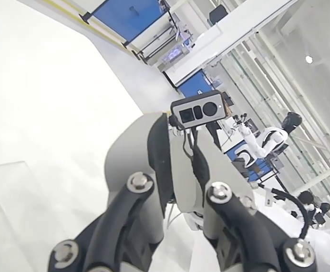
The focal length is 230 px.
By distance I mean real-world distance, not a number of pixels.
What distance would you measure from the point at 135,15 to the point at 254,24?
219.2 cm

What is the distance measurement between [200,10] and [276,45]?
2.042 m

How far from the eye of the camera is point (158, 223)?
9.4 centimetres

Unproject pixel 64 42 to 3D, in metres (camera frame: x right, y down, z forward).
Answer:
(-0.229, -0.214, 0.528)

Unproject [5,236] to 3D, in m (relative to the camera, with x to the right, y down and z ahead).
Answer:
(-0.127, 0.081, 0.186)

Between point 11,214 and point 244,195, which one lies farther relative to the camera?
point 11,214

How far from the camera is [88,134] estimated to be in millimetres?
385

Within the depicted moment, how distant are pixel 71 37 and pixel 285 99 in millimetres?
6029

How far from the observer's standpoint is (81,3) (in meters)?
3.003

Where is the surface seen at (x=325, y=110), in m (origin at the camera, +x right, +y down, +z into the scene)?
(3.913, -0.616, 5.215)

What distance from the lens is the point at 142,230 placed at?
0.282 feet

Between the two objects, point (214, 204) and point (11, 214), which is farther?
point (11, 214)

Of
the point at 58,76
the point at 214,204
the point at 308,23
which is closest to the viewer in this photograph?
the point at 214,204

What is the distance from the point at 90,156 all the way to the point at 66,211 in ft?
0.366

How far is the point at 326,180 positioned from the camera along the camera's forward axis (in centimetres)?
524.0

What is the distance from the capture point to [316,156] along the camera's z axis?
17.671 feet

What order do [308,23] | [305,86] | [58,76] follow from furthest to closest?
[305,86] → [308,23] → [58,76]

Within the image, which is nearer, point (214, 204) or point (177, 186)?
point (214, 204)

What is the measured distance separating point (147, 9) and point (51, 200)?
418.6cm

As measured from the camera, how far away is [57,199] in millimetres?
251

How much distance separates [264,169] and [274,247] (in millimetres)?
4794

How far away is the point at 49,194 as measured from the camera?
0.811 feet

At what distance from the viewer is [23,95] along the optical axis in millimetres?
306
